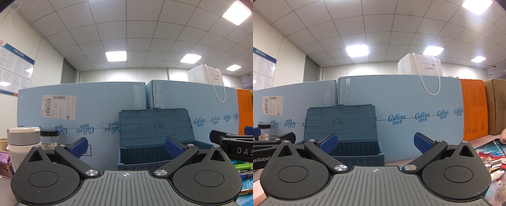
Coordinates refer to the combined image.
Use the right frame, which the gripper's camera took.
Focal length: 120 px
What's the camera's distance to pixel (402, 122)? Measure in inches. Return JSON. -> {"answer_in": 13.6}
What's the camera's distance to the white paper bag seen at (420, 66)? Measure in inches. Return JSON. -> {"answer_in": 15.2}
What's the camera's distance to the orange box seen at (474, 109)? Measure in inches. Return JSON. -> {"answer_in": 15.7}
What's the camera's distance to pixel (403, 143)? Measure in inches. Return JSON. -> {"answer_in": 13.5}
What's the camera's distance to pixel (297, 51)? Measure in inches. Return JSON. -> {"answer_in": 94.3}
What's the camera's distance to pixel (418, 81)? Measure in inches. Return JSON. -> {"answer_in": 14.2}
